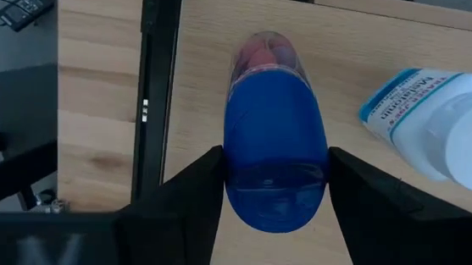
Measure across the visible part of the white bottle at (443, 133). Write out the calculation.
True size ~ 5.2 cm
Edge pixels: (432, 179), (460, 72)
Size in the image = sqrt((460 - 432)**2 + (179 - 72)**2) = 111 px
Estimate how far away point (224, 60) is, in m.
0.18
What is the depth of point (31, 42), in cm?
110.1
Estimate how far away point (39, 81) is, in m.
1.04
